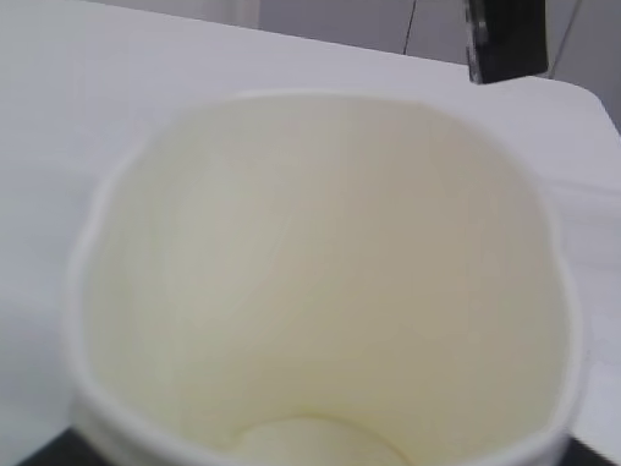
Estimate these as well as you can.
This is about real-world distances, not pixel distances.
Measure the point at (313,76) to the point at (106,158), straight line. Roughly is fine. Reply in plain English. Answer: ~178 mm
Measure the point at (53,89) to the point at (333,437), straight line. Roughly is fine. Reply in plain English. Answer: ~294 mm
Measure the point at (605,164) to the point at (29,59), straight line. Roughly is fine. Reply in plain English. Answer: ~373 mm
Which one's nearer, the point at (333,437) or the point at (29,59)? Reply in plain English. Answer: Looks like the point at (333,437).
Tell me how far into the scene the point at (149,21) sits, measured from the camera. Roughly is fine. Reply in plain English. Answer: The point at (149,21) sits about 487 mm away.
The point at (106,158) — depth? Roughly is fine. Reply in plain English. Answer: 310 mm.
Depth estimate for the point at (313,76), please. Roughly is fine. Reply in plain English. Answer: Estimated at 431 mm.
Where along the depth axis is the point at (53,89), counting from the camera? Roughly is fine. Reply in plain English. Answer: I'd say 368 mm.
